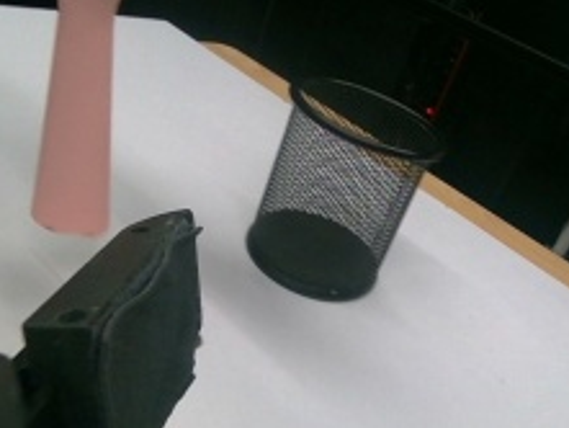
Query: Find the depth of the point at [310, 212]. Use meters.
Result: 0.291 m
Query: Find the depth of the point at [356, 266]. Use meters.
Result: 0.309 m
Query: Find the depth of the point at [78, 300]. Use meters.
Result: 0.068 m
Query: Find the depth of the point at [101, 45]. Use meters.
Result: 0.208 m
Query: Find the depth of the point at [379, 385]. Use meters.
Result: 0.270 m
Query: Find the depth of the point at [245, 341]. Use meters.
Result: 0.268 m
